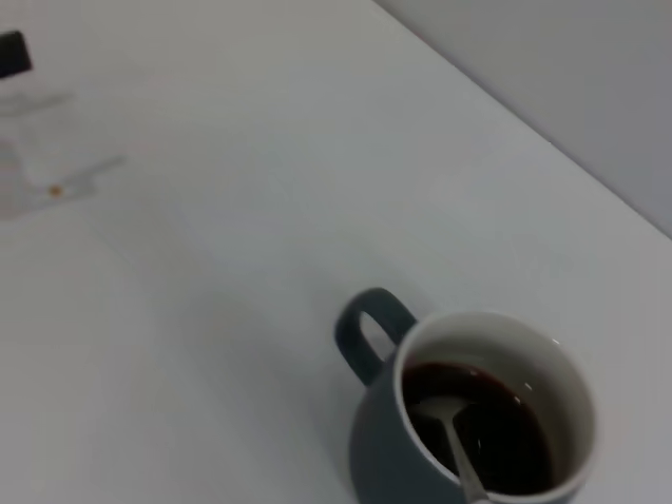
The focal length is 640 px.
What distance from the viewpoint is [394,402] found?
22.8cm

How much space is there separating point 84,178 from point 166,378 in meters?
0.142

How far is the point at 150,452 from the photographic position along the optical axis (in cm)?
29.1

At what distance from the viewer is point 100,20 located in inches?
18.75

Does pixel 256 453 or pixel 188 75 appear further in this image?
pixel 188 75

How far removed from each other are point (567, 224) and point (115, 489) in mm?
309

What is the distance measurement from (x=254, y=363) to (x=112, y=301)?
82 mm

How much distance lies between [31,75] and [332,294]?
0.256 m

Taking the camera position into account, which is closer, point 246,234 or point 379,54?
point 246,234

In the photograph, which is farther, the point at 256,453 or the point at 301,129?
the point at 301,129

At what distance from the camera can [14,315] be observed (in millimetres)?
322

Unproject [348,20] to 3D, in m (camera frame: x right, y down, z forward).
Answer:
(0.010, -0.190, 0.527)

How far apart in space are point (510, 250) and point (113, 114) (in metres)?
0.268

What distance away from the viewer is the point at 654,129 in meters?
0.395

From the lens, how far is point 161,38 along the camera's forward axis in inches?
18.69

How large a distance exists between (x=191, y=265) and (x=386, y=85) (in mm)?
217

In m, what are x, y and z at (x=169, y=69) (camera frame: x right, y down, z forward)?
(-0.117, -0.129, 0.455)

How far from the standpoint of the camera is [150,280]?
34.6 cm

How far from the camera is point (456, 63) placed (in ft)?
1.675

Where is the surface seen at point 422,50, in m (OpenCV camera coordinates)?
(0.070, -0.163, 0.516)

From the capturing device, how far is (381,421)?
0.787 feet
